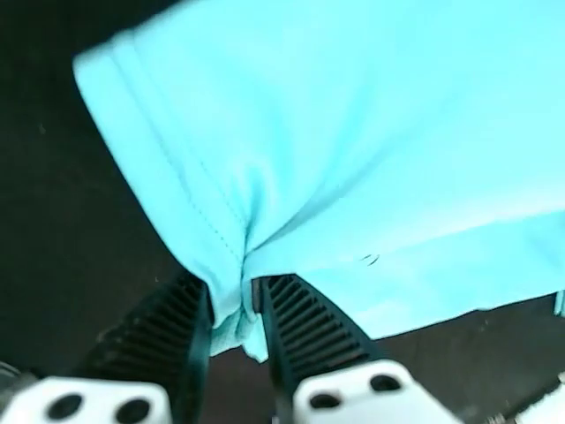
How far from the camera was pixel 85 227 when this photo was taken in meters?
0.18

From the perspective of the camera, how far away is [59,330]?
20.9 centimetres

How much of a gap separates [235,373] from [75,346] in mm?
90

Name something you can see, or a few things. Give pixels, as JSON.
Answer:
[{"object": "turquoise shirt", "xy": [353, 150]}]

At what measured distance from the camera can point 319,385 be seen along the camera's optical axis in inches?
3.03

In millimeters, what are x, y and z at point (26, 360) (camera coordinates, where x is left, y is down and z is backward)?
(134, 84, -219)

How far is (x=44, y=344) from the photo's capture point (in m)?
0.21

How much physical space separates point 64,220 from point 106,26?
0.279 ft

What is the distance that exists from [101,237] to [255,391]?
0.462 feet

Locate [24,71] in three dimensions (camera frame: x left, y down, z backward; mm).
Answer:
(88, -47, -142)

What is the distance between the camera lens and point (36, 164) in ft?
0.53

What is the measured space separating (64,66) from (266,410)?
0.23 meters

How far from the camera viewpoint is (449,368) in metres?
0.25

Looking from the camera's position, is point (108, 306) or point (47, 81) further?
point (108, 306)

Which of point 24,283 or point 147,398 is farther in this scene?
point 24,283

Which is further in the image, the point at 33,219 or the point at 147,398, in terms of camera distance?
the point at 33,219

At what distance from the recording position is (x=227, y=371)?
239 mm

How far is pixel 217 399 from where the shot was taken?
0.25m
